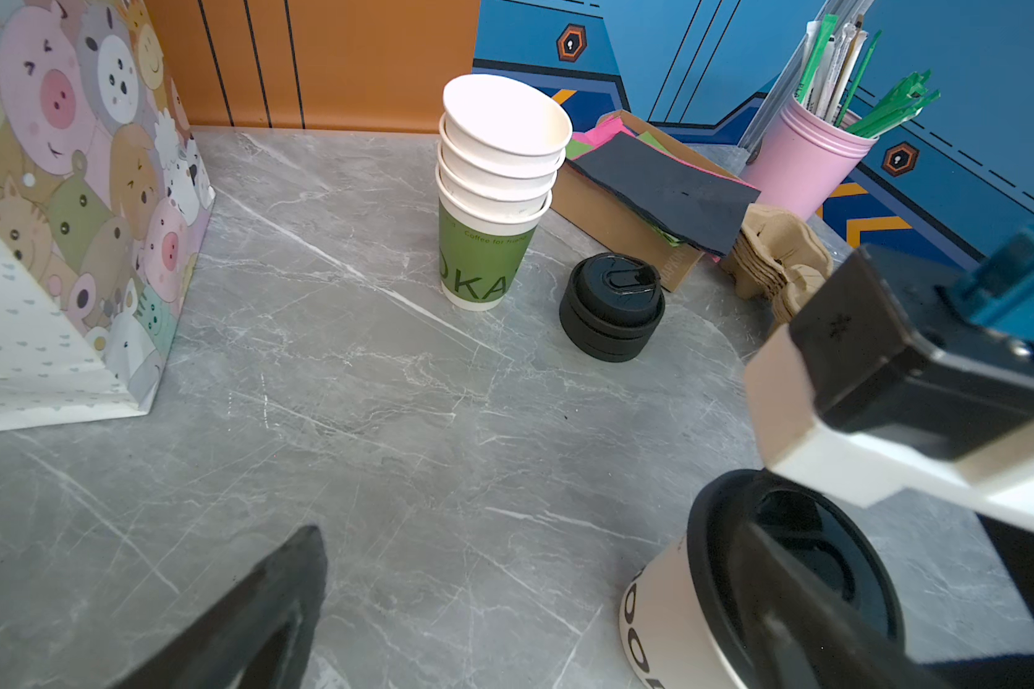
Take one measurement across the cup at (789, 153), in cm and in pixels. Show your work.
Real size ≈ 10.4 cm
Edges: (763, 138), (839, 183)
Size in the image = √((839 − 763)² + (183 − 138)²) = 88 px
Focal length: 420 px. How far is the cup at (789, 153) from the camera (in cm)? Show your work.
Distance from the camera = focal length × real size ÷ size in the image = 420 × 10.4 ÷ 88 = 49.6 cm
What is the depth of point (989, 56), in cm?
54.9
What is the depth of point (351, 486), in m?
0.265
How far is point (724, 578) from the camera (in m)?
0.166
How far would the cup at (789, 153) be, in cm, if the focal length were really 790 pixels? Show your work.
Distance from the camera = focal length × real size ÷ size in the image = 790 × 10.4 ÷ 88 = 93.4 cm
